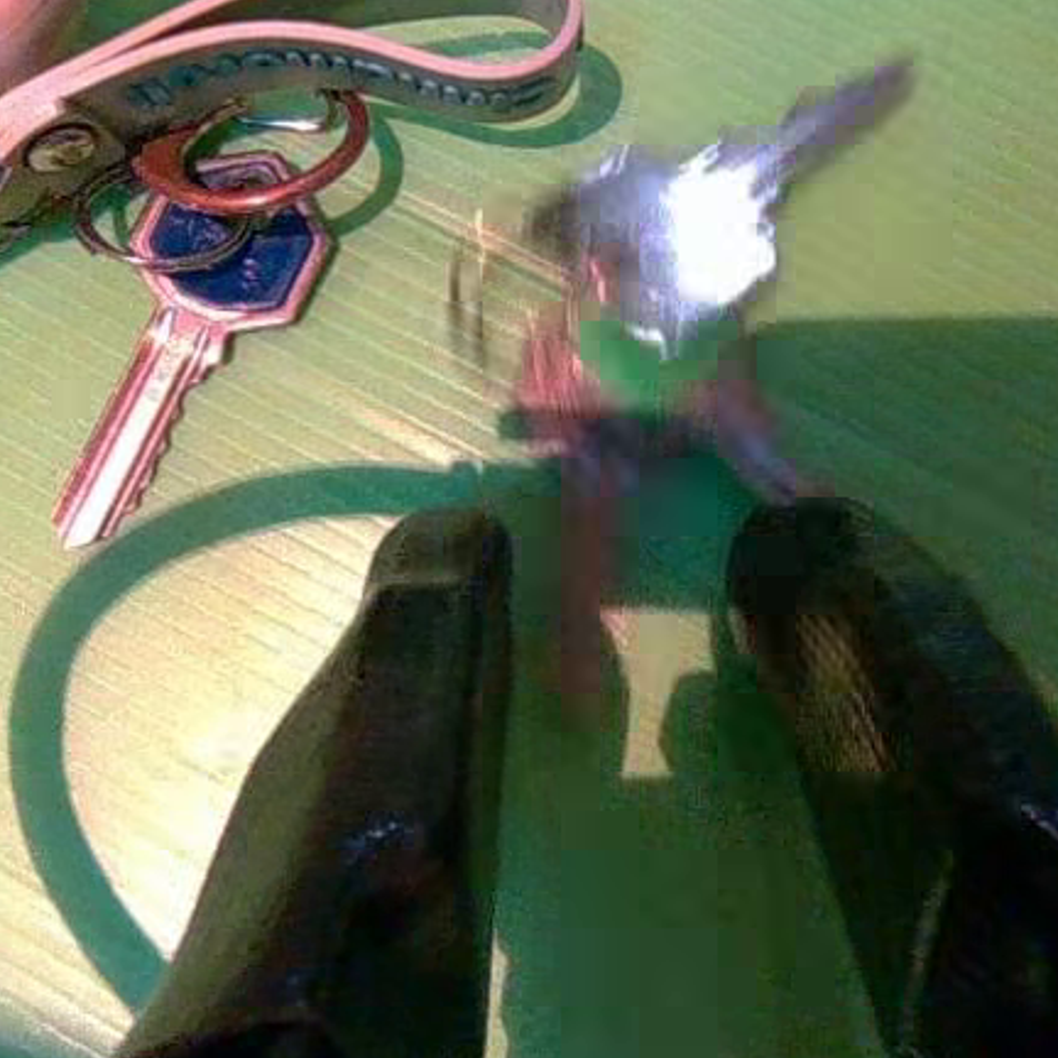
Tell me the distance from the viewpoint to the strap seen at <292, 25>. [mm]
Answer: 97 mm.
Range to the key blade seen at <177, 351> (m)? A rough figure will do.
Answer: 0.11 m.
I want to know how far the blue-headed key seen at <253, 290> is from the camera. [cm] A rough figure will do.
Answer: 11 cm.
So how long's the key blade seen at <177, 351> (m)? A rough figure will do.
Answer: 0.03 m.
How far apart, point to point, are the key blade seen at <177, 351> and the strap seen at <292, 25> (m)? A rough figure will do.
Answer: 0.04 m.
